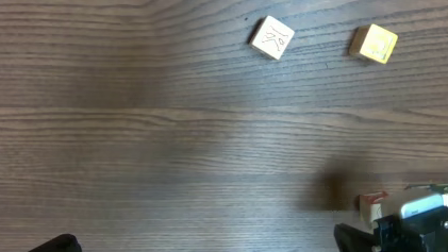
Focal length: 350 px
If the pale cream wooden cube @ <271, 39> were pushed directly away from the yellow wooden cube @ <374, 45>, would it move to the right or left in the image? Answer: left
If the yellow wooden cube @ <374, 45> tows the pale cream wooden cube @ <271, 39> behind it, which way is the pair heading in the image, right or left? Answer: right
